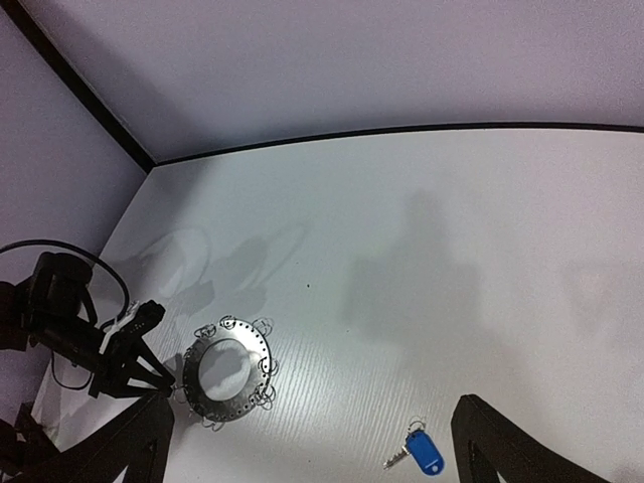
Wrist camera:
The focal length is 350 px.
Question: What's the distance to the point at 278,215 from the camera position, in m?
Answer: 0.544 m

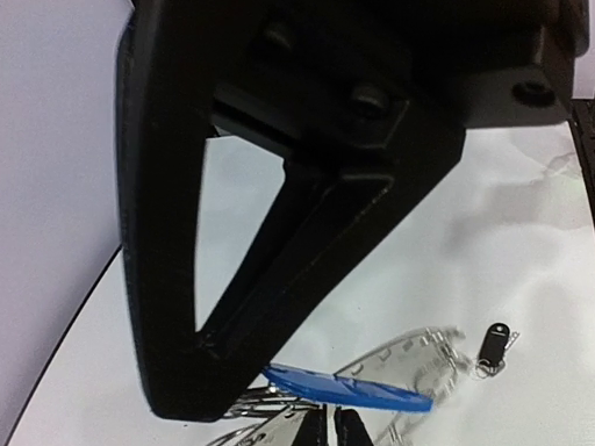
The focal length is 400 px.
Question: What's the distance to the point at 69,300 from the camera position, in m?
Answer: 0.588 m

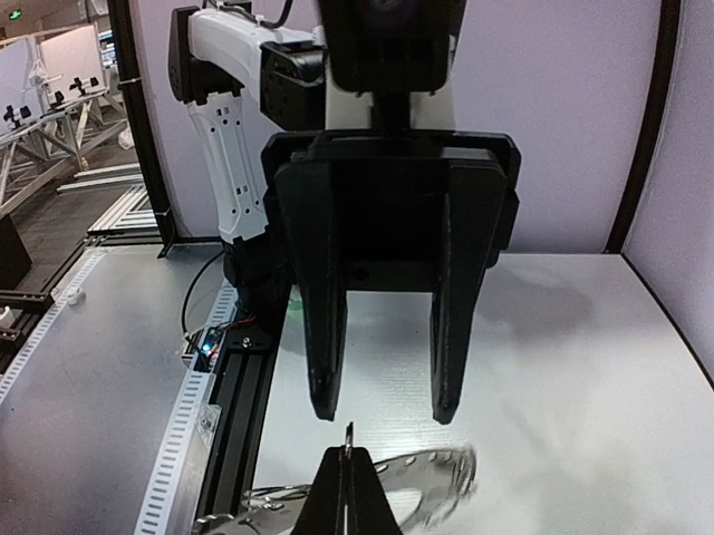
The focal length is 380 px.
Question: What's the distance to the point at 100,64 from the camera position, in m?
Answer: 3.485 m

